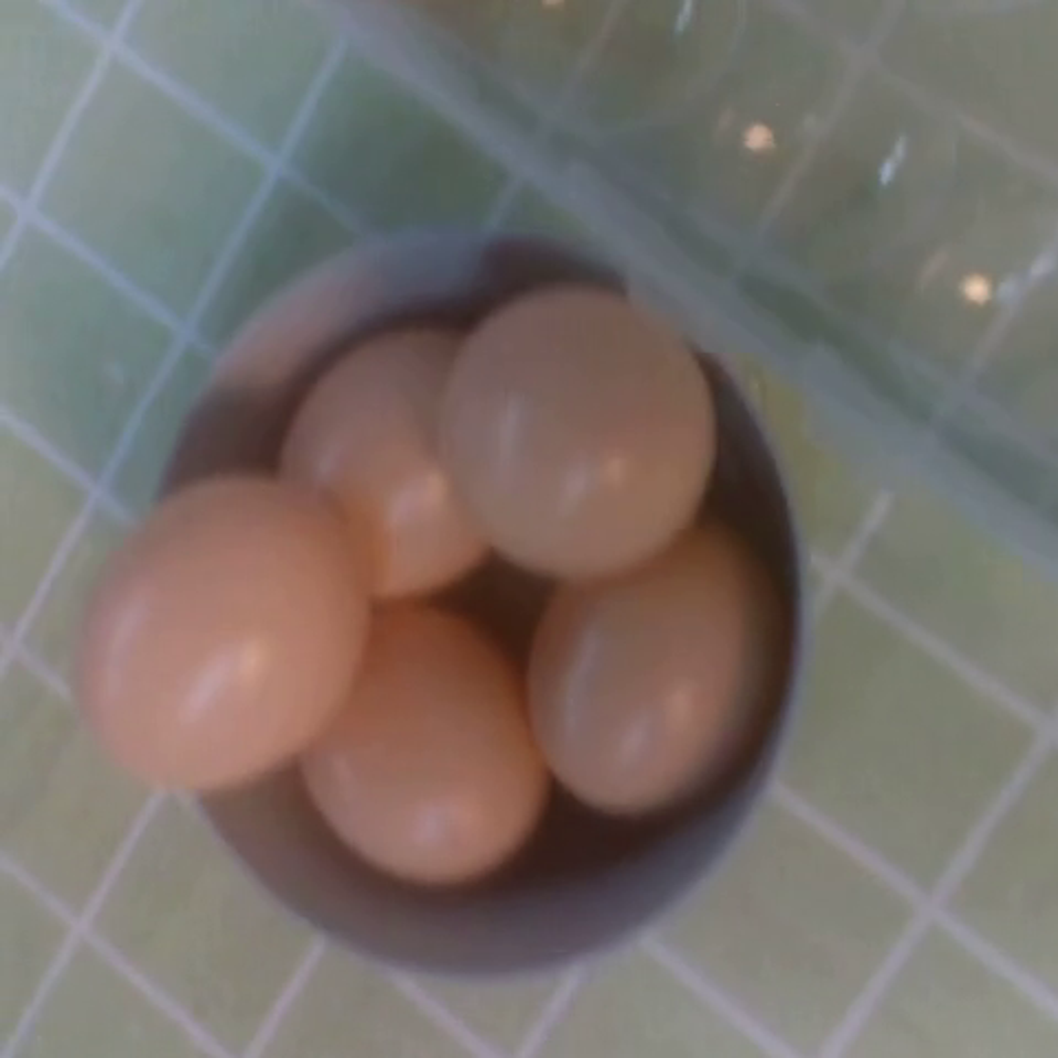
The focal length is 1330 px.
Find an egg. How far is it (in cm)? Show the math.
Pixel: (223, 638)
Opposite edges: (109, 750), (341, 518)
Apparent size = √((341 − 109)² + (750 − 518)²) = 328 px
Actual size ≈ 5.1 cm
Distance from the camera = focal length × actual size / apparent size = 1330 × 5.1 / 328 = 20.7 cm
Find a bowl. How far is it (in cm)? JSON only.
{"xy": [596, 876], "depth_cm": 23.2}
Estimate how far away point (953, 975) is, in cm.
24.8
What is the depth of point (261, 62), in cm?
28.3
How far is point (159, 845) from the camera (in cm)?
29.2
